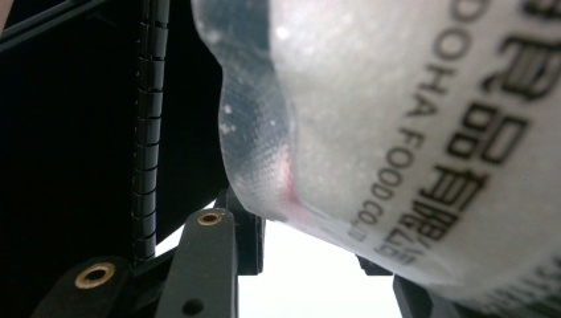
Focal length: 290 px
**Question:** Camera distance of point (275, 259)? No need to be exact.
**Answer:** 31 centimeters

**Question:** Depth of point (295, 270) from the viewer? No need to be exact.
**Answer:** 29 centimeters

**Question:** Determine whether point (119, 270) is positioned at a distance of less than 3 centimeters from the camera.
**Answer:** Nope

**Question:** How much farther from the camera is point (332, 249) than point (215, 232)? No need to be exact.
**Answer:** 21 centimeters

